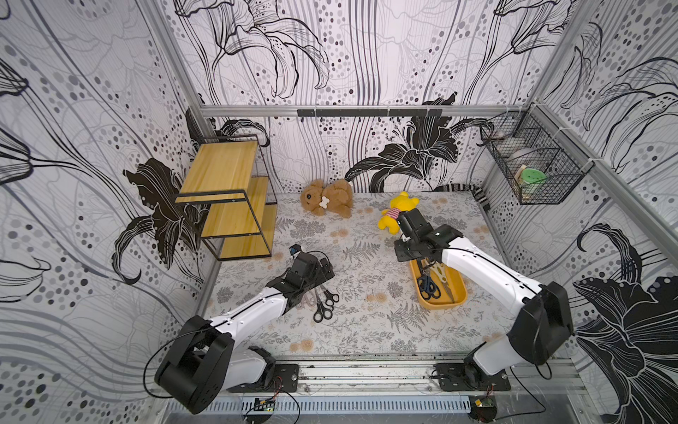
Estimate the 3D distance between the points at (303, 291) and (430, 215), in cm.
71.4
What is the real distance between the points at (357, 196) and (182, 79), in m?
0.789
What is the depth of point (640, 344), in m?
0.602
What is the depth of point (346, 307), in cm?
89.0
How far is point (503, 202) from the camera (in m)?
1.125
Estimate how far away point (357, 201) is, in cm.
121.1
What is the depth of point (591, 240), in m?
0.722
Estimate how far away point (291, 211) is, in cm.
117.1
